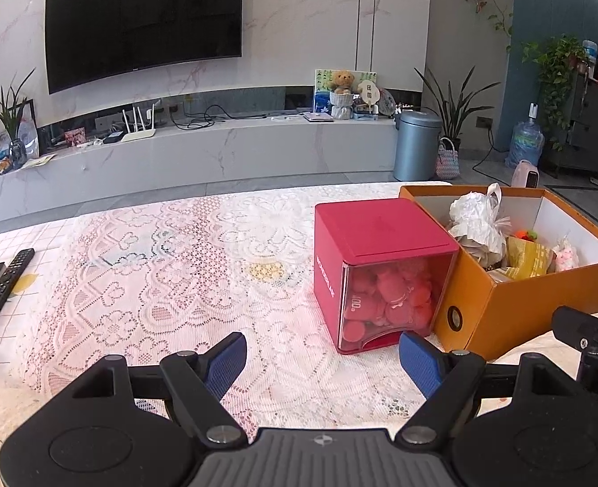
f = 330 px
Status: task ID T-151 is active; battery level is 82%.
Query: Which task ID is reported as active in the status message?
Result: The active task ID is T-151.
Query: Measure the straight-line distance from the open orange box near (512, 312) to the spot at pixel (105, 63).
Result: about 2.04 m
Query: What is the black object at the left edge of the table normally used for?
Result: It is a remote control, which is normally used to operate a device such as a television from a distance.
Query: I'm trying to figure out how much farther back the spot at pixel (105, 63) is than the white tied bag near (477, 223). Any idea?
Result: about 1.08 m
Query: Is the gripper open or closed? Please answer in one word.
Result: Open
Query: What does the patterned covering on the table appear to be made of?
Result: It appears to be made of lace fabric.
